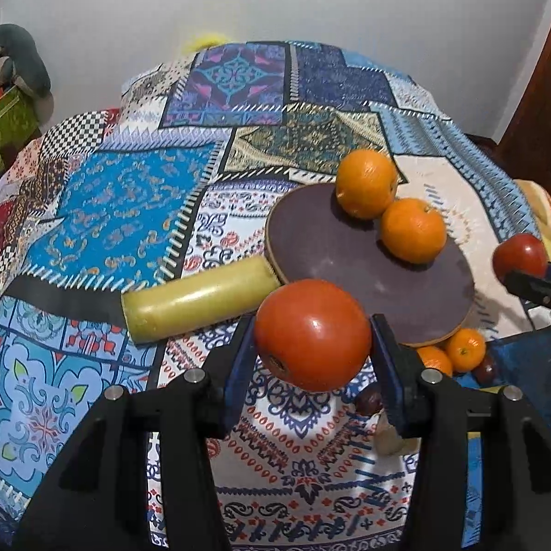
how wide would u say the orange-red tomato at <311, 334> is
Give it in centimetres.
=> 4.4cm
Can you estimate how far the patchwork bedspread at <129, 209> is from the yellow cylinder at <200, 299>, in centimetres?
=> 15.5cm
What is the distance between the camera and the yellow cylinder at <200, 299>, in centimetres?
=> 16.9cm
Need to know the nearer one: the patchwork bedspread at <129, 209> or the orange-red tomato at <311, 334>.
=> the orange-red tomato
